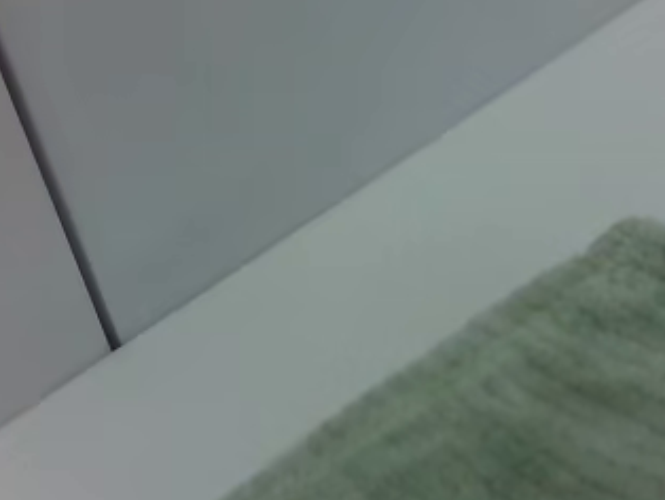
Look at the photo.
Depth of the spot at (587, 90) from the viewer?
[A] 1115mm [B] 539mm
[B] 539mm
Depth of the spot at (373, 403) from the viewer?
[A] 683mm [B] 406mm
[B] 406mm
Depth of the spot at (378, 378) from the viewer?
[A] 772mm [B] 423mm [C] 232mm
[B] 423mm
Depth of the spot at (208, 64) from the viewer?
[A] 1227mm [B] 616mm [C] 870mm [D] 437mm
[D] 437mm
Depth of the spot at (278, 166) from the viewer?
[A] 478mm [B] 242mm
[A] 478mm
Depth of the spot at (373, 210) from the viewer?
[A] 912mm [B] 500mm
[B] 500mm
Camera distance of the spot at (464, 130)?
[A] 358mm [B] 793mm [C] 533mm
[C] 533mm
